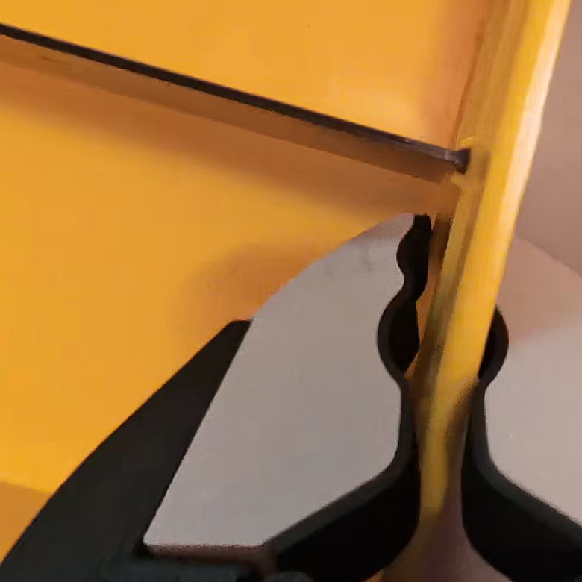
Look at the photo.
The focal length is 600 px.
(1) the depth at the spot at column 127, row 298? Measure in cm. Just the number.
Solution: 20.7
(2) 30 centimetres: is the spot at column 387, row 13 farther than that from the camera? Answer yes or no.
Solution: No
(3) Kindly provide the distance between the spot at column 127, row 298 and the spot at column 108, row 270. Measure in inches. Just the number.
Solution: 0.4
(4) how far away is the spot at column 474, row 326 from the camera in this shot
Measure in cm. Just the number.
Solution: 9.2
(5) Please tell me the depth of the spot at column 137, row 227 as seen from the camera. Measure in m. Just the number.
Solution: 0.203
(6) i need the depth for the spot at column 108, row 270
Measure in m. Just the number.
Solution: 0.208
